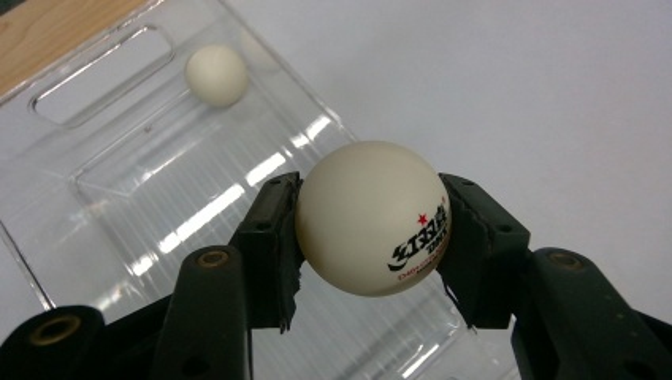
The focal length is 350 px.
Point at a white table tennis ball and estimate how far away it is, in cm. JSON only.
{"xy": [371, 222], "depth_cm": 7.9}
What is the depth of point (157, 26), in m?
0.272
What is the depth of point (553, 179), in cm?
24.0
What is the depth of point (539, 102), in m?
0.252
